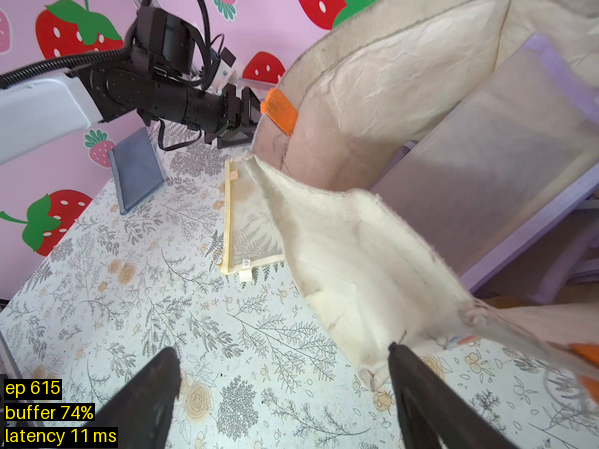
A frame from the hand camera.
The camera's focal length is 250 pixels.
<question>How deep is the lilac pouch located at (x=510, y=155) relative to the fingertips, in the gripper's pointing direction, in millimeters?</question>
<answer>149 mm</answer>
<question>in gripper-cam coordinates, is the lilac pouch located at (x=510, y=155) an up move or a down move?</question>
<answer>up</answer>
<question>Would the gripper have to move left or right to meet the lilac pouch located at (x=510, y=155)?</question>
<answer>right</answer>
